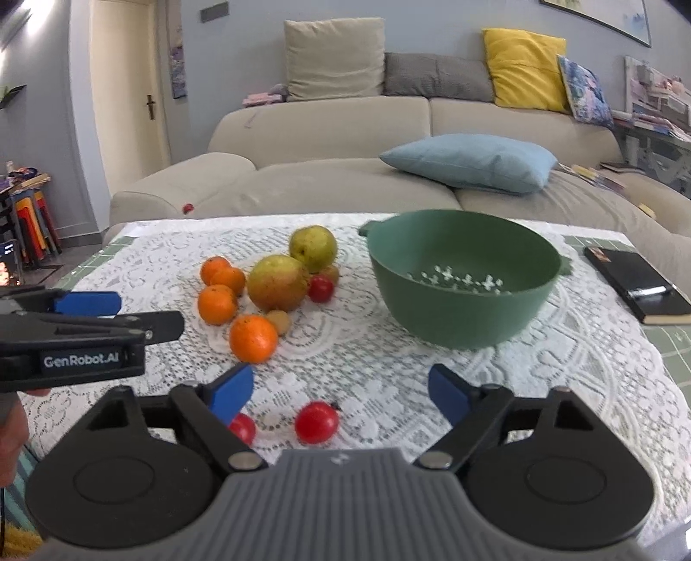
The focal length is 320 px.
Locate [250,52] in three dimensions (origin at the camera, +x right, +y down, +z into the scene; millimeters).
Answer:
(-458, -1198, 1259)

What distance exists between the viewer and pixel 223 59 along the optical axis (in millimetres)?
1288

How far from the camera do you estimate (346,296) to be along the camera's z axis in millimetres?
384

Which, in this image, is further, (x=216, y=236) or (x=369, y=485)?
(x=216, y=236)

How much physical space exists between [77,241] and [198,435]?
290.7 cm

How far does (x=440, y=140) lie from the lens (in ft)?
2.633

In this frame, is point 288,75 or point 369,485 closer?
point 369,485

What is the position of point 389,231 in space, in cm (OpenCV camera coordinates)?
(5.4, -6.8, 36.1)

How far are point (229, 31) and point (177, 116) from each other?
153.3 centimetres

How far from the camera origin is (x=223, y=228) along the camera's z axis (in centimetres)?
63.1

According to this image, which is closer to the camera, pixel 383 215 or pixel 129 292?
pixel 129 292

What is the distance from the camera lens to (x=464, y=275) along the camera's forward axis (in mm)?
394

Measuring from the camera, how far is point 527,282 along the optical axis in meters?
0.323

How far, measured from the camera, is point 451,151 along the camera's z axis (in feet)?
2.464

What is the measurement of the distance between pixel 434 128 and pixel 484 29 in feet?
2.095

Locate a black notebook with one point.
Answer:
(639,285)

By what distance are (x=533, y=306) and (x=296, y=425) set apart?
0.684ft

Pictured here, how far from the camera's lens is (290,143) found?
1273mm

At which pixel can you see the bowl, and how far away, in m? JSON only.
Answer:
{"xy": [467, 310], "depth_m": 0.233}
